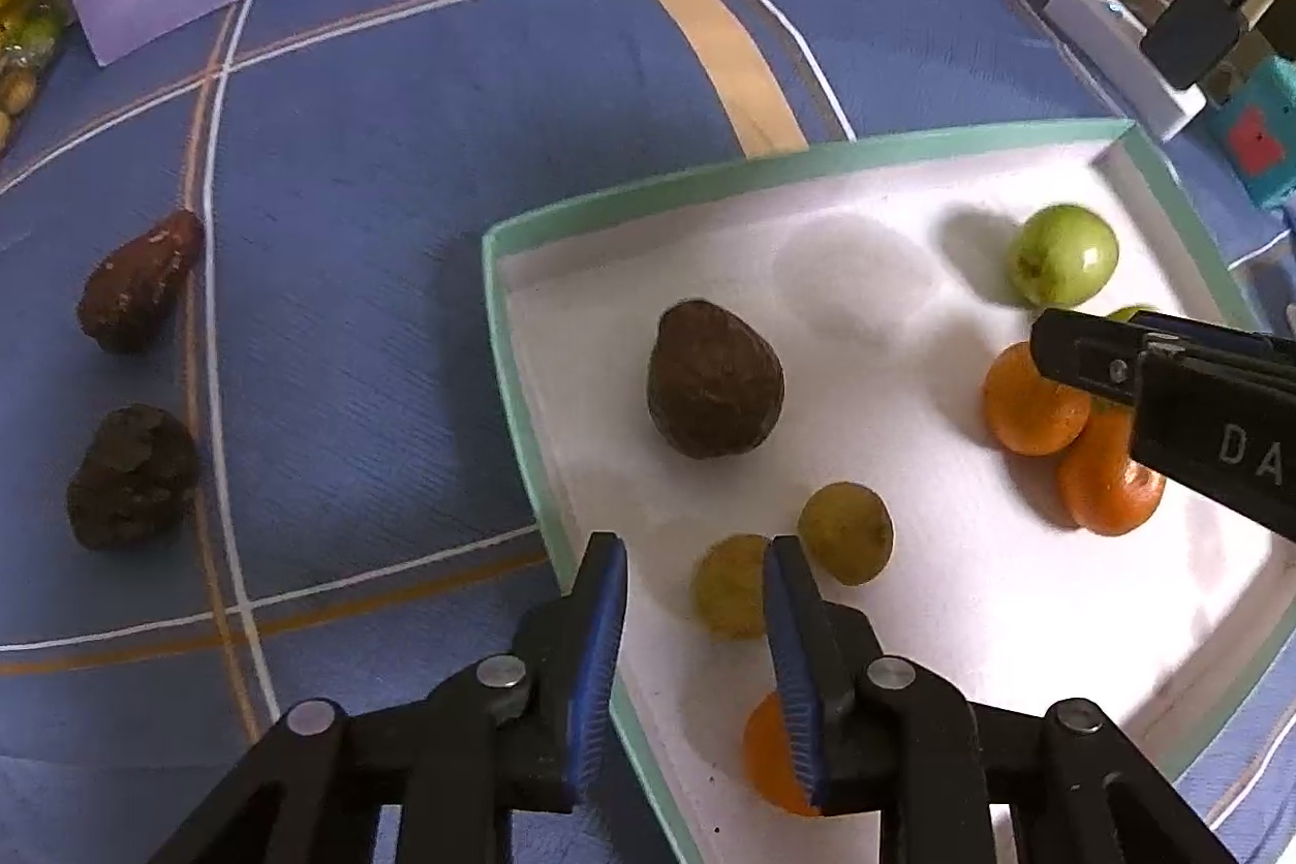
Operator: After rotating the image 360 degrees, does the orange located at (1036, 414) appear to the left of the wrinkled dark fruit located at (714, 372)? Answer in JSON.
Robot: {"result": "no"}
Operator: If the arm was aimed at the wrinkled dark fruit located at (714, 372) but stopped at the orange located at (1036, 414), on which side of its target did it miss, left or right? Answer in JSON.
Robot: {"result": "right"}
